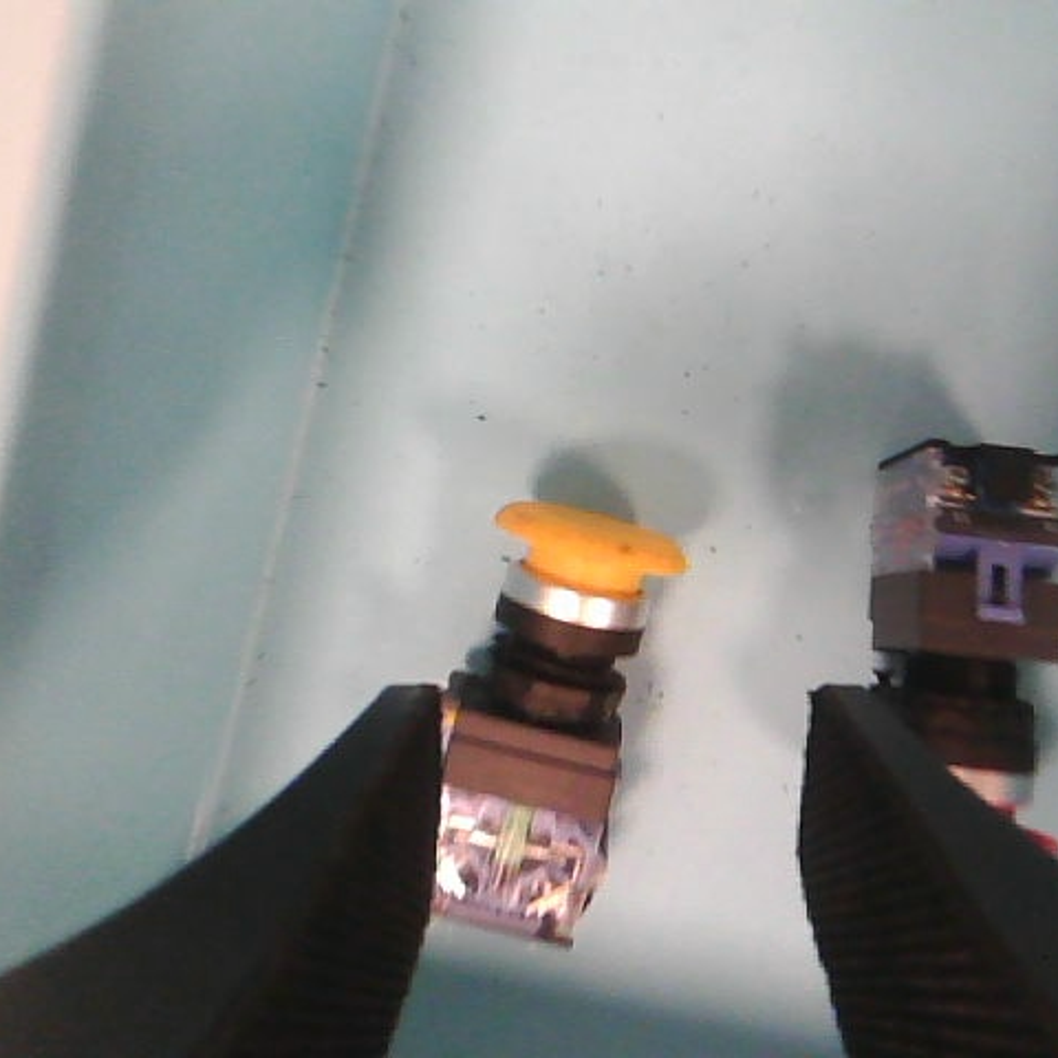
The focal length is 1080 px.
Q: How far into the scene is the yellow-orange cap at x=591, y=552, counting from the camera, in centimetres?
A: 19.8 centimetres
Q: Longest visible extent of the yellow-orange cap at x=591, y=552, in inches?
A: 1.3 inches
